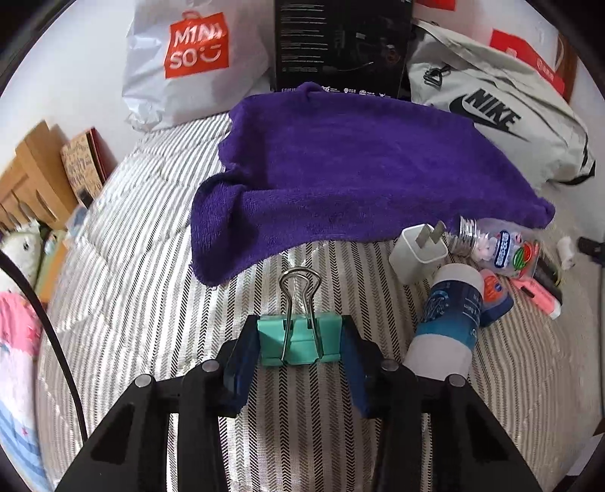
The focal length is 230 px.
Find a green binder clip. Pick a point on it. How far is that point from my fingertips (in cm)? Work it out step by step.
Where the fingertips would meet: pixel (298, 323), depth ≈ 13.1 cm
Green binder clip: pixel (309, 337), depth ≈ 11.1 cm
Ahead = object depth - fingertip depth = 11.1 - 13.1 = -2.0 cm
Right of the fingertips ≈ 0.5 cm
Down from the fingertips ≈ 0.2 cm
Total distance = √(ahead² + right² + down²) = √((-2.0)² + 0.5² + 0.2²) = 2.1 cm
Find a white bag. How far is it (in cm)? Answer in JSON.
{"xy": [200, 75], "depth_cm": 20.7}
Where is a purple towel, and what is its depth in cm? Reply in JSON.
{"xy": [318, 164], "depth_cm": 19.8}
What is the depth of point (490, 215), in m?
0.142
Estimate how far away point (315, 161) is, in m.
0.201
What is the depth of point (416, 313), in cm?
12.9
